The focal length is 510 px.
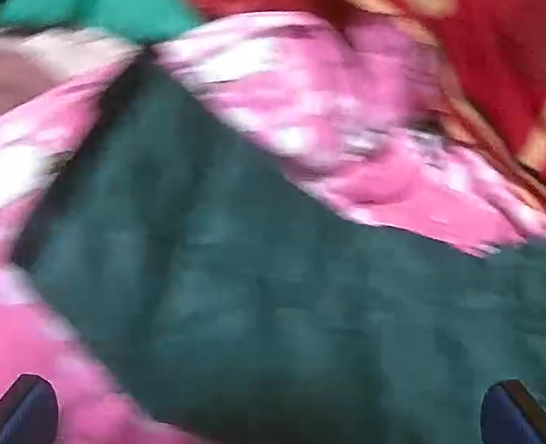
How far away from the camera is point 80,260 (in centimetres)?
14.9

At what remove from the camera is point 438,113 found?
351 millimetres

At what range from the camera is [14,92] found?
0.188 m

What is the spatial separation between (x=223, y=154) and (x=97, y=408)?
115 millimetres

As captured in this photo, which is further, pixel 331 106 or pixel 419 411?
pixel 331 106

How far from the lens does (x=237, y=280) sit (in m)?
0.202

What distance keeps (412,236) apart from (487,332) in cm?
7.2

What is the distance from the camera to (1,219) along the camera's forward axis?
6.24 inches

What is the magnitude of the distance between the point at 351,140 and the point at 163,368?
0.188 metres

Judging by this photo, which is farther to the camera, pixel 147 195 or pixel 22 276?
pixel 147 195

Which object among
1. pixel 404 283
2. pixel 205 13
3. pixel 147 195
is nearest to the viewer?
pixel 147 195

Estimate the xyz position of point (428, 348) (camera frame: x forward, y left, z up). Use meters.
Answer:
(0.214, -0.069, -0.055)

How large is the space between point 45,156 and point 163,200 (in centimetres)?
5.0

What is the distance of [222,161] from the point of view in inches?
8.49

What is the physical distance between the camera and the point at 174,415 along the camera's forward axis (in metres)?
0.173

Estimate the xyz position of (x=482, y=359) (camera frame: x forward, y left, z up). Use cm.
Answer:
(20.9, -9.4, -6.1)

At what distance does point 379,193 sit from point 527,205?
0.125 meters

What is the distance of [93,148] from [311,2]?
6.78 inches

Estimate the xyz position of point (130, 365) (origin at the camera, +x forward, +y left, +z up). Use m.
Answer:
(0.161, 0.048, -0.047)

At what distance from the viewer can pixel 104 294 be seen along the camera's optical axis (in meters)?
0.154

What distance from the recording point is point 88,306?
150mm

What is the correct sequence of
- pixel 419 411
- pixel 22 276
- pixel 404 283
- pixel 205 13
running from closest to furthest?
1. pixel 22 276
2. pixel 419 411
3. pixel 404 283
4. pixel 205 13

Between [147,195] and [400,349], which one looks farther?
[400,349]
